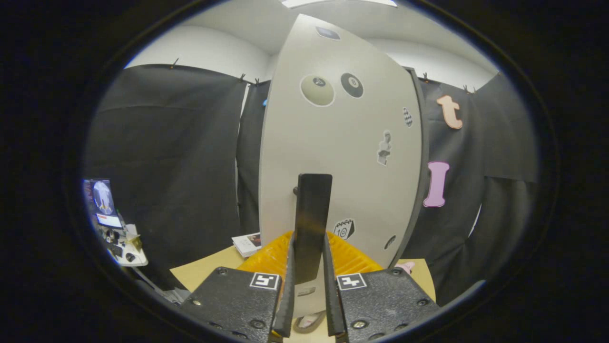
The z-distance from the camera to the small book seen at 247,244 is 66.2 centimetres.
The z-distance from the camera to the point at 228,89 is 92.4 centimetres.
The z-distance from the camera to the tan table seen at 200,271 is 45.2 centimetres.
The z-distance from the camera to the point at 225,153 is 101.5 centimetres.
